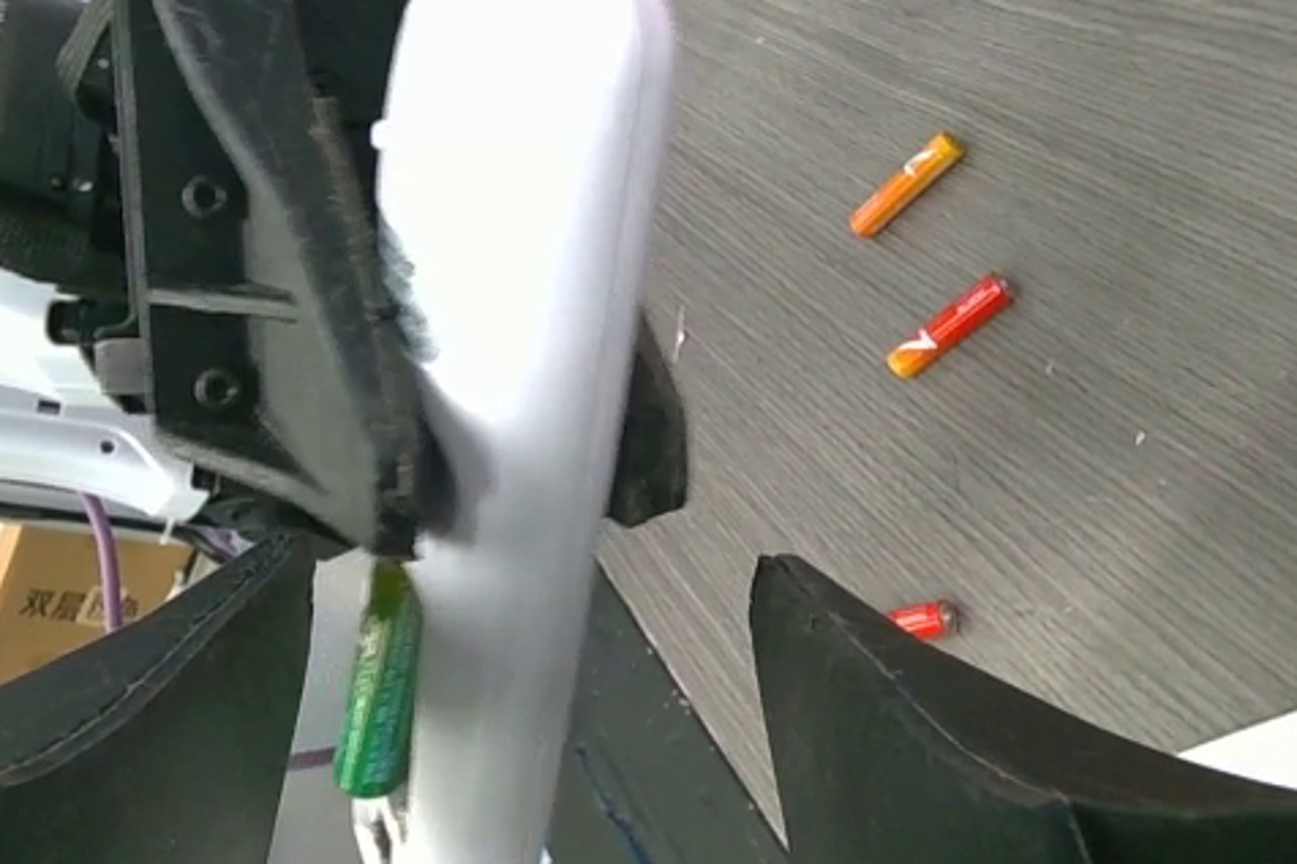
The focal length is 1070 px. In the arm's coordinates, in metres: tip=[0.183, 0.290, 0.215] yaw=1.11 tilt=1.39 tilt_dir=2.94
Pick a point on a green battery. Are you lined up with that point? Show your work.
Green battery: at (377, 685)
Where the gripper would land if lowered vertically: (529, 564)
Offset right in the picture ≈ -0.014 m
Offset up in the picture ≈ -0.017 m
Picture right, in the arm's axes = (cos(yaw), sin(yaw)) = (cos(1.11), sin(1.11)) = (0.445, 0.896)
Picture up, in the arm's axes = (-sin(yaw), cos(yaw)) = (-0.896, 0.445)
Move = offset right × picture right + offset up × picture up = -0.014 × (0.445, 0.896) + (-0.017) × (-0.896, 0.445) = (0.009, -0.020) m
New position = tip + move = (0.183, 0.290) + (0.009, -0.020) = (0.192, 0.270) m
Distance to move = √(0.009² + (-0.020)²) = 0.022 m
Lined up (within 0.02 m)? 0.022 ≥ 0.02, so no
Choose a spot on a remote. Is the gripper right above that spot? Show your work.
Remote: at (521, 385)
Where the gripper would land if lowered vertically: (529, 564)
Offset right in the picture ≈ 0.037 m
Offset up in the picture ≈ 0.006 m
Picture right, in the arm's axes = (cos(yaw), sin(yaw)) = (cos(1.11), sin(1.11)) = (0.445, 0.896)
Picture up, in the arm's axes = (-sin(yaw), cos(yaw)) = (-0.896, 0.445)
Move = offset right × picture right + offset up × picture up = 0.037 × (0.445, 0.896) + 0.006 × (-0.896, 0.445) = (0.011, 0.036) m
New position = tip + move = (0.183, 0.290) + (0.011, 0.036) = (0.194, 0.326) m
Distance to move = √(0.011² + 0.036²) = 0.038 m
Lined up (within 0.02 m)? 0.038 ≥ 0.02, so no
